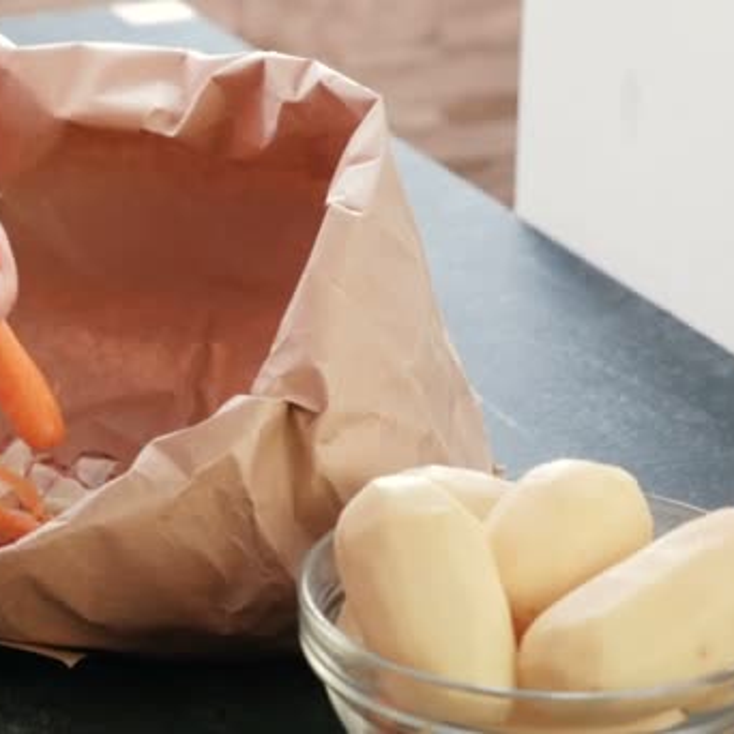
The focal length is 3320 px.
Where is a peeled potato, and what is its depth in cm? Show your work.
Location: (428, 595)
Edges: (376, 479), (483, 722)
Size in the image = √((483 - 376)² + (722 - 479)²) = 266 px
Physical size ≈ 8.8 cm
Depth = focal length · physical size / size in the image = 3320 · 8.8 / 266 = 109.8 cm
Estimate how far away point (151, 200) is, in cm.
146.9
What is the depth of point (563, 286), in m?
1.561
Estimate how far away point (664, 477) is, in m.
1.361
